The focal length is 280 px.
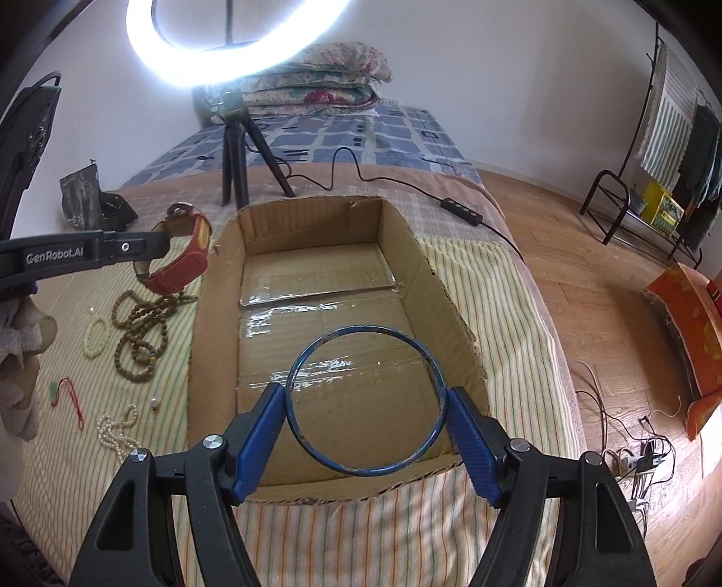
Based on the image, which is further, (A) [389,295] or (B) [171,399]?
(A) [389,295]

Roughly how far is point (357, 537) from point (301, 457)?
7.0 centimetres

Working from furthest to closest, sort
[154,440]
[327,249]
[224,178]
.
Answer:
1. [224,178]
2. [327,249]
3. [154,440]

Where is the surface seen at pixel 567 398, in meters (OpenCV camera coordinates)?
(0.209, 0.086, 0.217)

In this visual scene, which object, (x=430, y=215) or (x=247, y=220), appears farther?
(x=430, y=215)

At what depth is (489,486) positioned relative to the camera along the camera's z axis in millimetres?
64

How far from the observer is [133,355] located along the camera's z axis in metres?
0.207

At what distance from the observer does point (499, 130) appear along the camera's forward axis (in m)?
1.224

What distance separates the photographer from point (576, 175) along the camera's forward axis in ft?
4.222

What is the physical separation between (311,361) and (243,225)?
164 mm

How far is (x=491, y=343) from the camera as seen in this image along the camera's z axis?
0.245 metres

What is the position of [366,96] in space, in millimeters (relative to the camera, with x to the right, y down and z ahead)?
(14, -826, 817)

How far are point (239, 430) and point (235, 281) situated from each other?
205mm

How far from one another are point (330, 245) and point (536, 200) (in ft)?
5.037

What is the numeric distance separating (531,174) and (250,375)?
6.341 feet

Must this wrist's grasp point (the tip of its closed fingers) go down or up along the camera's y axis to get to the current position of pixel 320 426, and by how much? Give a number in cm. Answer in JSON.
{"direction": "down", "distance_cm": 4.4}

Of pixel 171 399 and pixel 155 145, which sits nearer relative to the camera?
pixel 171 399

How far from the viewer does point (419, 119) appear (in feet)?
3.129

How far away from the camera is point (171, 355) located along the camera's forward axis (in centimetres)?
21.6

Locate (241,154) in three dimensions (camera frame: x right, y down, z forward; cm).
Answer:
(-14.9, -19.6, 27.8)

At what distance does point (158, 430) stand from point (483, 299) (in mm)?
338

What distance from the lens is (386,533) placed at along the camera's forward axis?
0.146 m

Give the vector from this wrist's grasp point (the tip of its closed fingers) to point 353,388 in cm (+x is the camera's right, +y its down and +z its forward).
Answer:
(-0.8, 2.0, 7.9)

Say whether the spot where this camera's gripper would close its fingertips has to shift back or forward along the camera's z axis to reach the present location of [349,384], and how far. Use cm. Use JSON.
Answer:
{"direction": "forward", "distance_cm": 8.1}

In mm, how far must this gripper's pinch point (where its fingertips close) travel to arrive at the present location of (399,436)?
80

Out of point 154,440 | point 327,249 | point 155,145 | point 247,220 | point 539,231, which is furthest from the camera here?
point 539,231

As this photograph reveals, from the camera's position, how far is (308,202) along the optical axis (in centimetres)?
27.4
